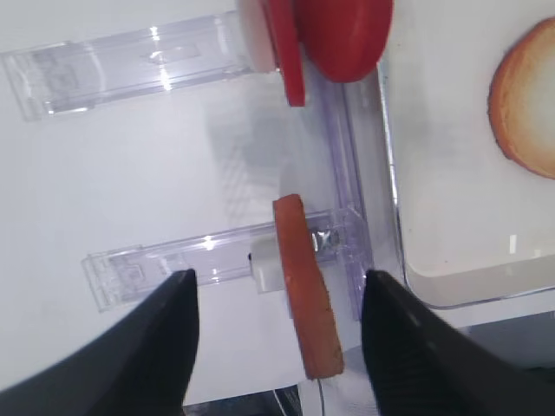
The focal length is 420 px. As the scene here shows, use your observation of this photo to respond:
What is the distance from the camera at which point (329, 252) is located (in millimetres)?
285

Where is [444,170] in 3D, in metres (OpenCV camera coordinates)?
(0.107, -0.012, 0.275)

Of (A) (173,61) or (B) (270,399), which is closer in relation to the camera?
(A) (173,61)

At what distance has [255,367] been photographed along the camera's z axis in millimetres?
311

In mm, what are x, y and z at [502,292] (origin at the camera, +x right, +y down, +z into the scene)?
(148, 69, 284)

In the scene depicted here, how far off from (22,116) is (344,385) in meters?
0.29

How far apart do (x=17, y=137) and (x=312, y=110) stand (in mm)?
178

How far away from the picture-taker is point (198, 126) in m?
0.26

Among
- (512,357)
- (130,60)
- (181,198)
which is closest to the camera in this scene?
(130,60)

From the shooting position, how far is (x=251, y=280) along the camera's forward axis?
29.0 cm

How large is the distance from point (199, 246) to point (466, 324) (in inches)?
7.90

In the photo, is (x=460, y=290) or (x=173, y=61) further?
(x=460, y=290)

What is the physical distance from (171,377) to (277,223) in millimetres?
112

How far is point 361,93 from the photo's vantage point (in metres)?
0.26

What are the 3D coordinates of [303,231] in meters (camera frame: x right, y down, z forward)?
(0.012, 0.020, 0.195)

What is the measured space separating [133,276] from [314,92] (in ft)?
0.56

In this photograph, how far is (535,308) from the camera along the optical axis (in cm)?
30.3

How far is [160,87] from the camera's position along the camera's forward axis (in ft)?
0.83

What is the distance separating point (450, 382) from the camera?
71mm

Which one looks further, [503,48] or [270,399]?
[270,399]

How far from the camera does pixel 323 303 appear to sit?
0.19 m

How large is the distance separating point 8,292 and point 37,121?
120 mm

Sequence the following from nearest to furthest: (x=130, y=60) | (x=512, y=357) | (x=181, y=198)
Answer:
1. (x=130, y=60)
2. (x=181, y=198)
3. (x=512, y=357)
